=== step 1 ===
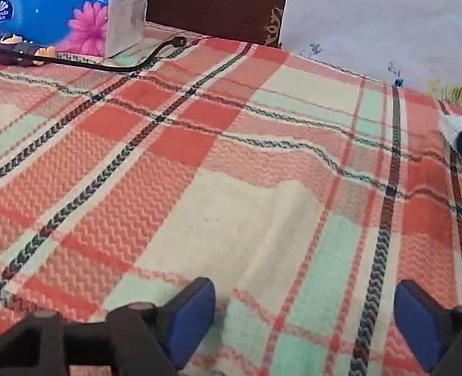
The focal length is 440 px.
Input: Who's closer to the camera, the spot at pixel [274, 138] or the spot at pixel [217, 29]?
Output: the spot at pixel [274, 138]
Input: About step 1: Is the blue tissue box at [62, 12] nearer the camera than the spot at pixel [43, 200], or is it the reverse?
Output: the spot at pixel [43, 200]
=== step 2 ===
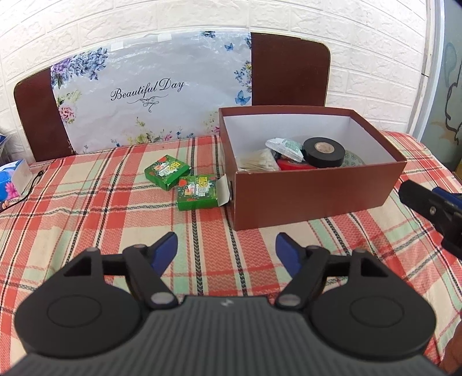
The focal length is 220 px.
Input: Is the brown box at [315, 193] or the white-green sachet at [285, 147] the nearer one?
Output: the brown box
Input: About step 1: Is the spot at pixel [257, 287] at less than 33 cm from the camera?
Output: yes
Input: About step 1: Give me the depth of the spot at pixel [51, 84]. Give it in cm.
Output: 28.9 cm
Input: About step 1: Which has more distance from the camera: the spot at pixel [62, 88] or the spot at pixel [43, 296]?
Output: the spot at pixel [62, 88]
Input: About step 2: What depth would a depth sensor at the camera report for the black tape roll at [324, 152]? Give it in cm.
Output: 32.9 cm
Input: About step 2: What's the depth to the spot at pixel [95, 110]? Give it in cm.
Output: 41.8 cm
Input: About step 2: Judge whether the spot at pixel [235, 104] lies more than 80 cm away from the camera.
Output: no
